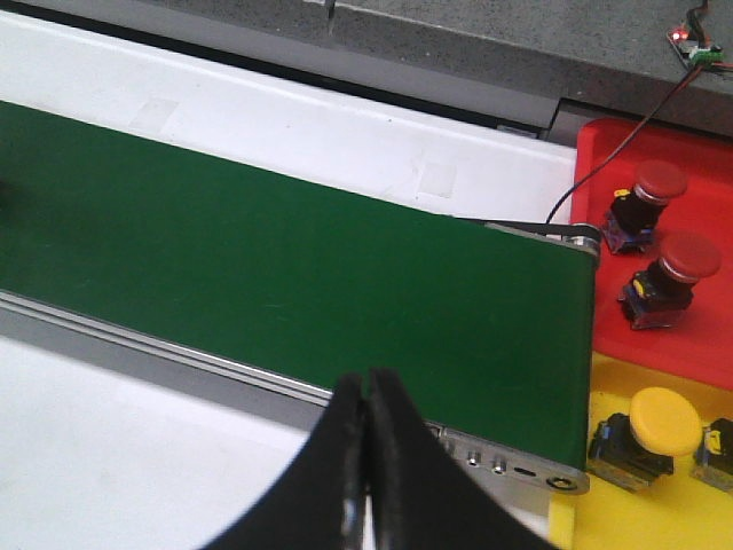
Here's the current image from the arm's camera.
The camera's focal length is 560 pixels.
Sliding the red tray located at (x=693, y=350) over to the red button located at (x=660, y=178) would move it in the image in this vertical direction: up.
Considering only the image's vertical axis, the way the red button located at (x=660, y=178) lies from the yellow button located at (x=665, y=423) is up.
